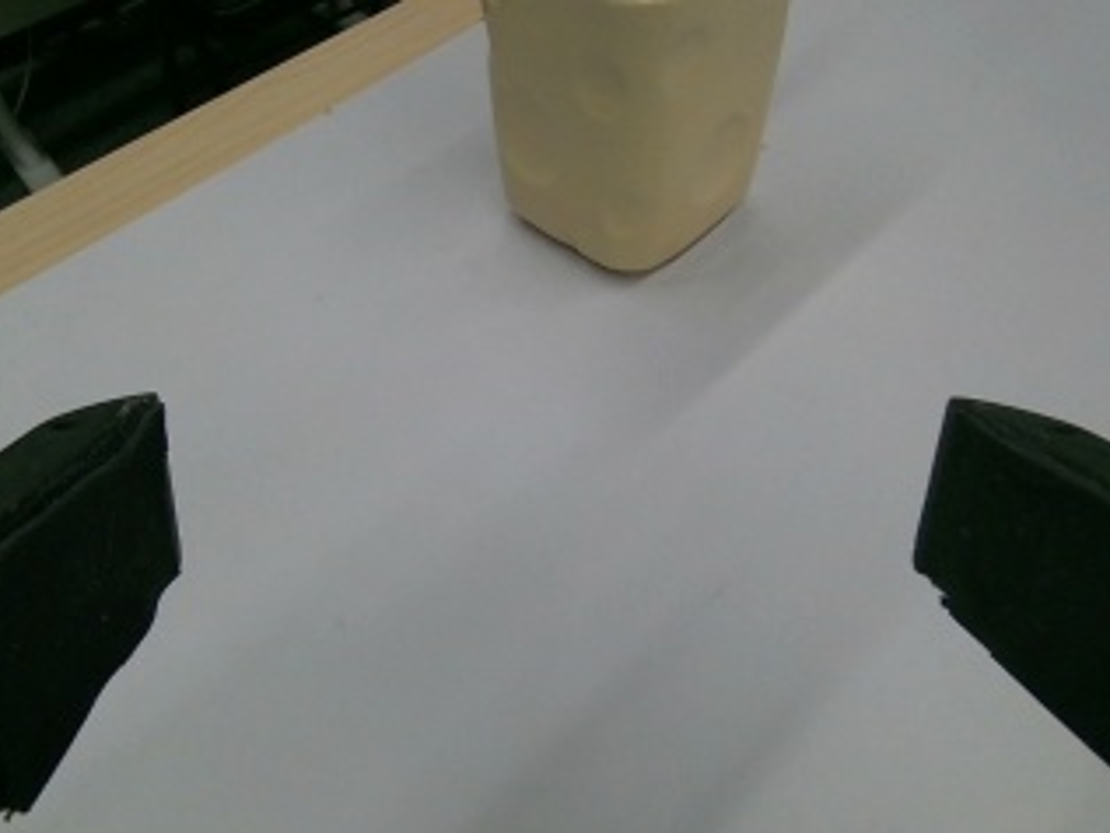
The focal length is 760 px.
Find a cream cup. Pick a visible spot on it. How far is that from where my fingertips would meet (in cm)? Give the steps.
Where the fingertips would meet: pixel (562, 463), depth ≈ 11.2 cm
Cream cup: pixel (639, 120), depth ≈ 23.2 cm
Ahead = object depth - fingertip depth = 23.2 - 11.2 = 12.0 cm
Right of the fingertips ≈ 3.5 cm
Down from the fingertips ≈ -9.8 cm
Total distance = √(ahead² + right² + down²) = √(12.0² + 3.5² + (-9.8)²) = 15.9 cm
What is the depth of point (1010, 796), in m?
0.18
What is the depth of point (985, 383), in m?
0.25
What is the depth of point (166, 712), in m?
0.21
